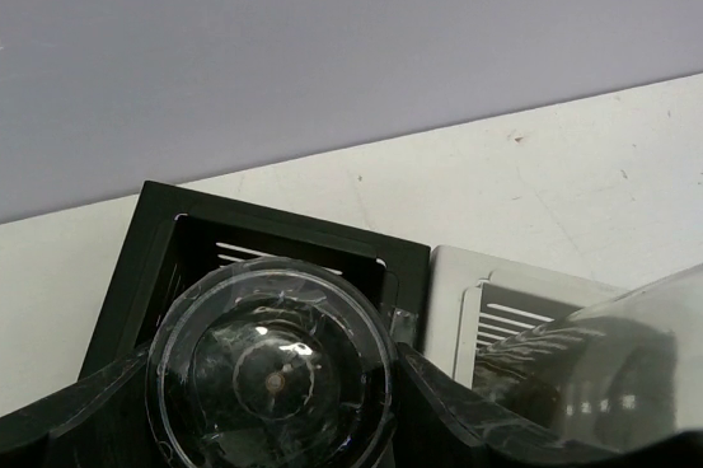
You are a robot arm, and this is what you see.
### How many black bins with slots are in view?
Just one

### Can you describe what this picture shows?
Black gripper fingers hold a round, clear plastic object above a black slotted bin, with a pale slotted bin and another see-through item beside it on a white surface.

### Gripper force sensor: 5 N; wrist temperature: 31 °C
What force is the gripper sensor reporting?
The gripper force sensor reports 5 N.

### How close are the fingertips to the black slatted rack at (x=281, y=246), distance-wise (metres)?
0.047m

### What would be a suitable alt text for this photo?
A gripper holding a clear round container over a dark bin next to a light one.

